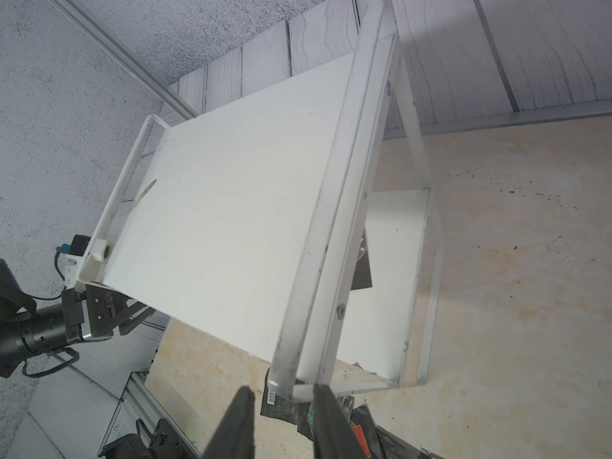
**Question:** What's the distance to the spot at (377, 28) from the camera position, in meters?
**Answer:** about 0.146 meters

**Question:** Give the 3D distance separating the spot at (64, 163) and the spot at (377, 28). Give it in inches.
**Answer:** about 27.4 inches

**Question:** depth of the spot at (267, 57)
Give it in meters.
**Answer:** about 0.519 meters

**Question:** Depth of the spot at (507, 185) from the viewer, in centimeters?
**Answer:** about 41.4 centimeters

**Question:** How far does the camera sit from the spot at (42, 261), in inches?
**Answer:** about 20.3 inches

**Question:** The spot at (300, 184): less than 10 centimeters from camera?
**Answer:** nope

